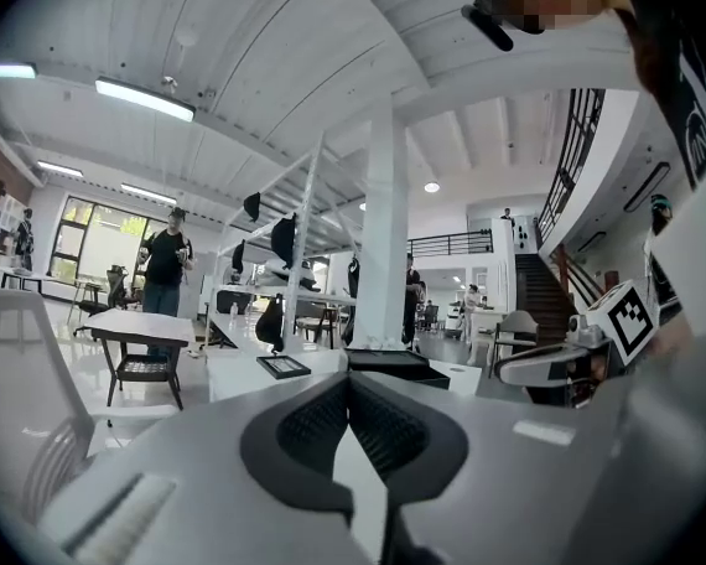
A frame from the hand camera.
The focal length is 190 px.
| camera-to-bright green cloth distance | Not visible |
| farthest of the spot at pixel x=475, y=336 and the spot at pixel x=249, y=179 | The spot at pixel x=249, y=179 |
